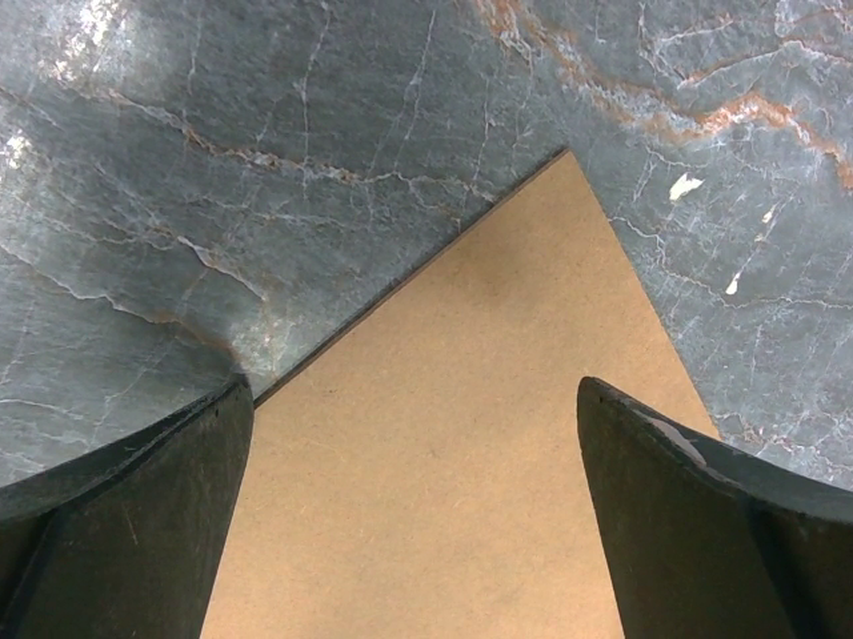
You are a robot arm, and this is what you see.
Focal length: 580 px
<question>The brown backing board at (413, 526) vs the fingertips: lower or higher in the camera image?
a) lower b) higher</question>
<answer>a) lower</answer>
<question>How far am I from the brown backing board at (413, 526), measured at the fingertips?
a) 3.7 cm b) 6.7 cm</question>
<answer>b) 6.7 cm</answer>
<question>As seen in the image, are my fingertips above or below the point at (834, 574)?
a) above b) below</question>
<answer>a) above</answer>
